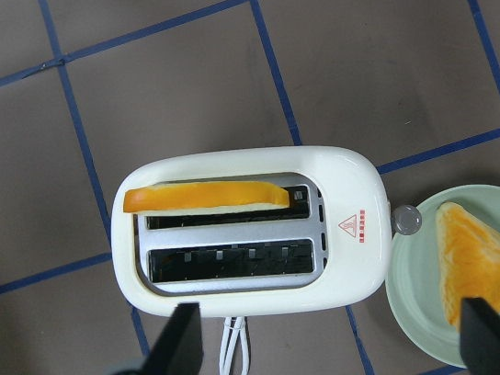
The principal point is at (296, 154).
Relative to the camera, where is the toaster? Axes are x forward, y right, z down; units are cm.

(33.2, 1.4, 7.8)

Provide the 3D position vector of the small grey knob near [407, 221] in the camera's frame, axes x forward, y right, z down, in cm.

(34.5, 9.0, 5.4)

